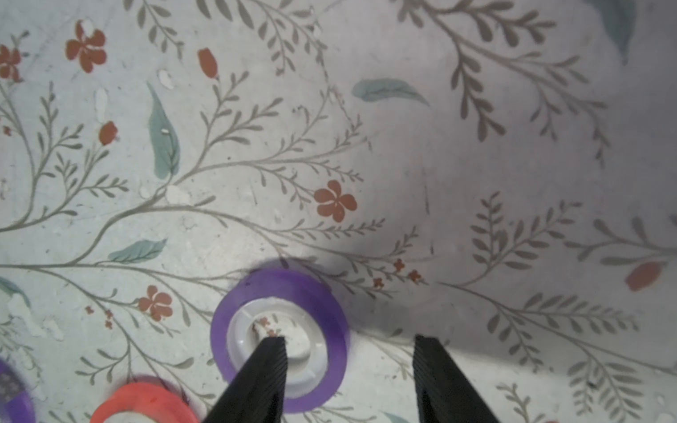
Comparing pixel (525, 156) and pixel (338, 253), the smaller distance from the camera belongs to pixel (525, 156).
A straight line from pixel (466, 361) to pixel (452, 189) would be 6.2 cm long.
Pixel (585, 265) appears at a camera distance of 9.8 cm.
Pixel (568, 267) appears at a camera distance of 9.9 cm.
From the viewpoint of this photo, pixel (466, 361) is 11.4 cm away.
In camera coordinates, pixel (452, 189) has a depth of 9.9 cm.
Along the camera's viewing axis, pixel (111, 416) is 14.5 cm out.
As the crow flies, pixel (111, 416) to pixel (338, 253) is 12.8 cm.
